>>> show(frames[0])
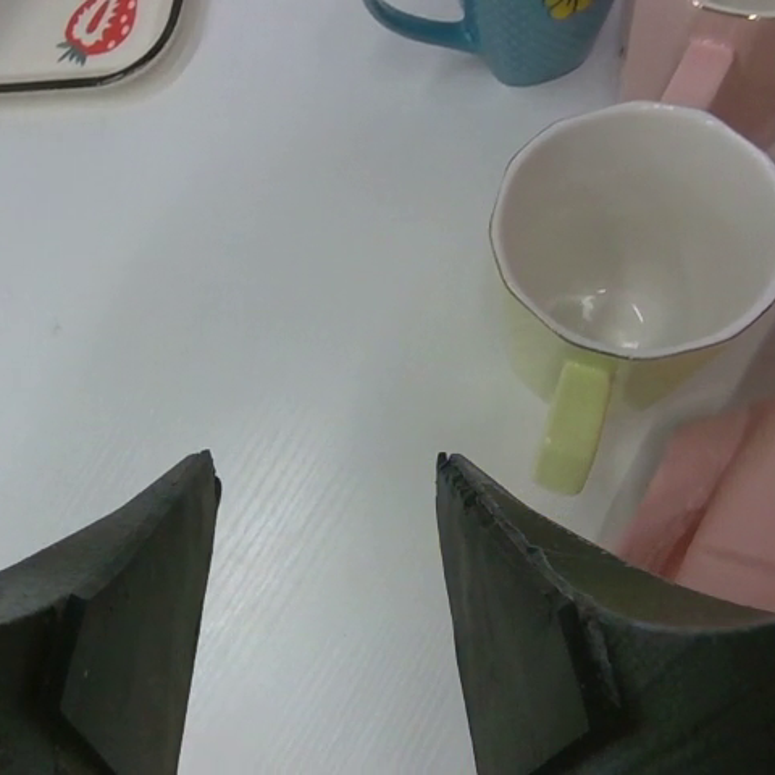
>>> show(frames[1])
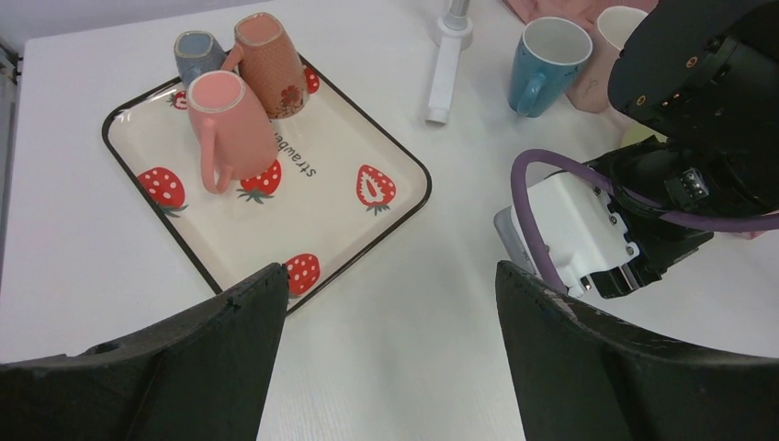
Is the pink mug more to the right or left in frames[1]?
Left.

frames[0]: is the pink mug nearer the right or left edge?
Right.

